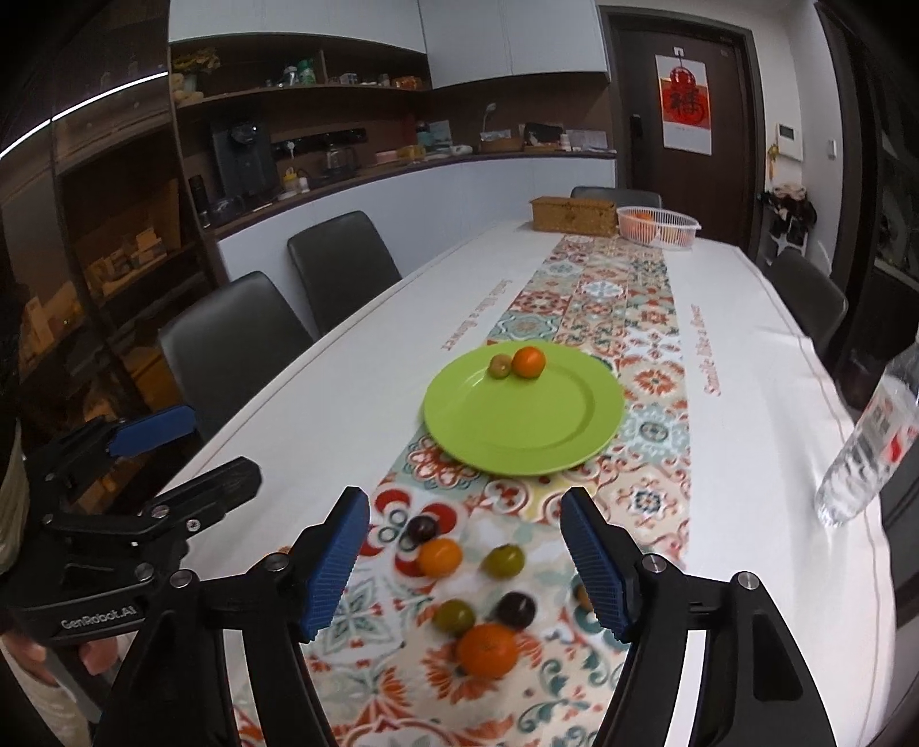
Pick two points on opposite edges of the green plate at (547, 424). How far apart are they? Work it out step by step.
Physical size ≈ 21.5 cm
Edge pixels: (423, 408), (624, 408)
Size in pixels = 624 − 423 = 201 px
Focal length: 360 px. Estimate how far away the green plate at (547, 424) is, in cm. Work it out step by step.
Distance from the camera = focal length × physical size / size in pixels = 360 × 21.5 / 201 = 38.5 cm
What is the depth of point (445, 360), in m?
0.492
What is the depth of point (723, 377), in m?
0.384
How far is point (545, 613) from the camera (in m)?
0.219
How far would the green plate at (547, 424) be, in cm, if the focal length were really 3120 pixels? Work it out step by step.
Distance from the camera = focal length × physical size / size in pixels = 3120 × 21.5 / 201 = 333.7 cm
